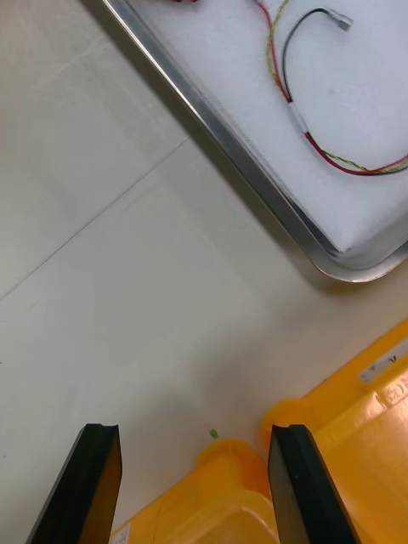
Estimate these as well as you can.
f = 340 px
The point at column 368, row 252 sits 257 mm from the camera.
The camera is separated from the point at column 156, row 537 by 216 mm.
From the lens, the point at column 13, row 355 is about 257 mm away.
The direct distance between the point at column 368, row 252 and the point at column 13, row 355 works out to 285 mm.
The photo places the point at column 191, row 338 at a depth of 255 mm.
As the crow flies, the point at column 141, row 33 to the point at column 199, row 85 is 54 mm.
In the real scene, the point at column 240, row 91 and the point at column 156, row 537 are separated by 311 mm, point to point.
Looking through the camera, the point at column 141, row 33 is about 237 mm away.
